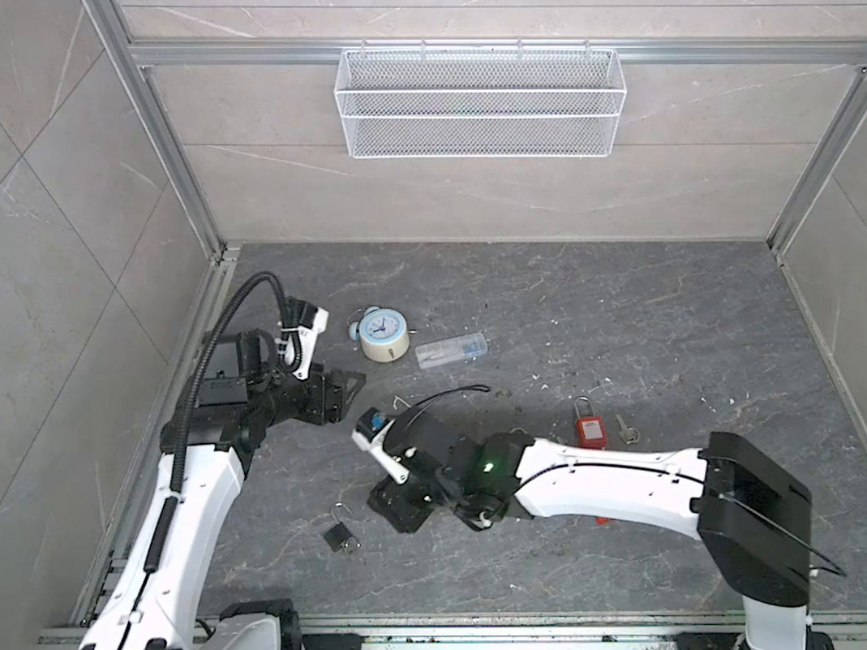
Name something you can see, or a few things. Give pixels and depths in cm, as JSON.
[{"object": "small black padlock", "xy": [338, 535], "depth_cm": 85.9}, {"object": "white wire basket", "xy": [388, 116], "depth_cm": 101.2}]
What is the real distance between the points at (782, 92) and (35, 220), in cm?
115.3
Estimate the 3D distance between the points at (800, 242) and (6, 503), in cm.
140.1
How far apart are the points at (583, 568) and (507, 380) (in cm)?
32.2
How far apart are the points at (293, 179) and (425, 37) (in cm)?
39.5
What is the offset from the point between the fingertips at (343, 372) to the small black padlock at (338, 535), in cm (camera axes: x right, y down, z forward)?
-1.6, 24.3, 4.1
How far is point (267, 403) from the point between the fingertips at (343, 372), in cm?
16.5
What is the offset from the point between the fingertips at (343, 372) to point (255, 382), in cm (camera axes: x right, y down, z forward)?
-6.3, -1.0, -16.2
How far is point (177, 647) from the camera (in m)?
0.411
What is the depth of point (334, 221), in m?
1.226
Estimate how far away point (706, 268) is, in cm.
119.4
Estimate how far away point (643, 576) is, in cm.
82.6
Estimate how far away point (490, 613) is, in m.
0.804
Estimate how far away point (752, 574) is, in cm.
45.7
